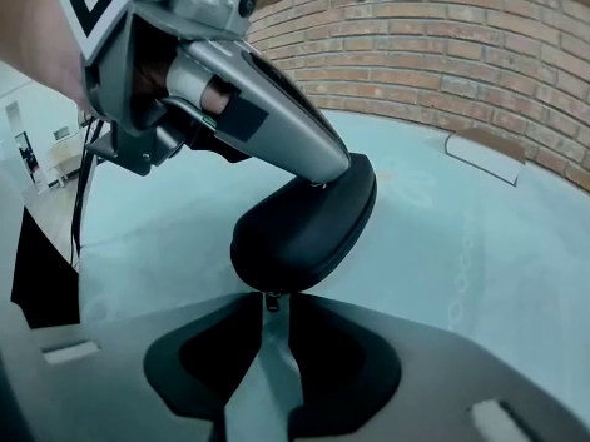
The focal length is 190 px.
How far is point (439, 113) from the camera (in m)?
0.470
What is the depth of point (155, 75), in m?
0.085
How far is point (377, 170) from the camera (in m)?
0.259
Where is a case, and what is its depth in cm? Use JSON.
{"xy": [303, 223], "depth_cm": 9.8}
